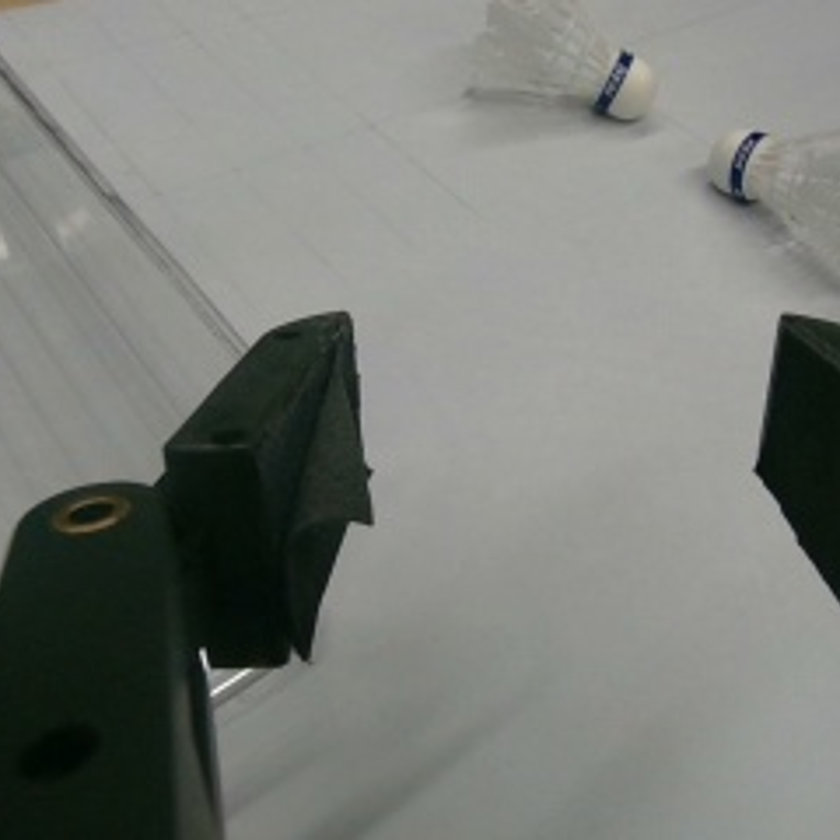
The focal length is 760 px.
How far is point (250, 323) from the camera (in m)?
0.238
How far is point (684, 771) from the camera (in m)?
0.172
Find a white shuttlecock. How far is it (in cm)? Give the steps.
Location: (544, 50)
Opposite edges: (482, 38), (650, 70)
Size in pixels = √((650 - 482)² + (70 - 38)²) = 171 px
Actual size ≈ 7.3 cm
Distance = focal length × actual size / size in pixels = 760 × 7.3 / 171 = 32.4 cm
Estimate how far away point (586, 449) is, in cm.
22.5
